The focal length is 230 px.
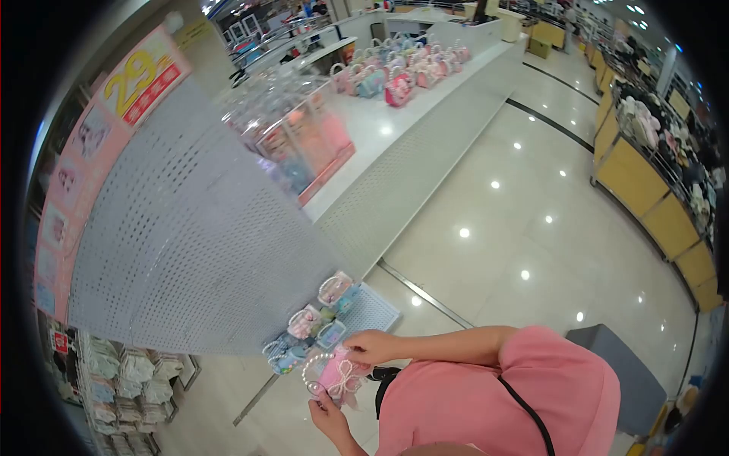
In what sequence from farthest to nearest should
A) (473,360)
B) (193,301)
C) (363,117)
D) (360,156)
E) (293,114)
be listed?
(363,117) → (360,156) → (293,114) → (193,301) → (473,360)

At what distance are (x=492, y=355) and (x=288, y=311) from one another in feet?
2.510

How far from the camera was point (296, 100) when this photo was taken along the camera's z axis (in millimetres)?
566

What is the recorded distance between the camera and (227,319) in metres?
0.580

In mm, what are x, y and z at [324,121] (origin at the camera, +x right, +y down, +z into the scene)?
(-175, -399, 675)

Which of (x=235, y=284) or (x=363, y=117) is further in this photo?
(x=363, y=117)

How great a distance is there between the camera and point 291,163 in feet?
2.059

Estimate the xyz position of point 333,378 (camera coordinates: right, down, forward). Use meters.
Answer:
(-0.100, 0.303, 0.452)

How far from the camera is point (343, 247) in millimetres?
1036

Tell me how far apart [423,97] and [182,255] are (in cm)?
112.7

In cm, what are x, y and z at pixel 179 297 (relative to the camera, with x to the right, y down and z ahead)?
(-47.3, 12.8, 39.3)

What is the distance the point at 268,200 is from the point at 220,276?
0.234 m

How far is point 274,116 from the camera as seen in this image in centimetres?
49.8

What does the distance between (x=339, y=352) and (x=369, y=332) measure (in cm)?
10.1

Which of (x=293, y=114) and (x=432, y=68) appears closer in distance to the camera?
(x=293, y=114)

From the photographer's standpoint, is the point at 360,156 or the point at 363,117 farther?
the point at 363,117

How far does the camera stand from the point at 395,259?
5.719 ft

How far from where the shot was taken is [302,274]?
83.0 centimetres

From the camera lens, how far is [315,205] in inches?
30.54

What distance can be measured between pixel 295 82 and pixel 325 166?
1.011 feet

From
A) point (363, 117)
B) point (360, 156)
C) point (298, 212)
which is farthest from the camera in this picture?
point (363, 117)

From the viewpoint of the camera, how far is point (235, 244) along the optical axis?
493 millimetres

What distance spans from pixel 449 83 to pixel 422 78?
166mm
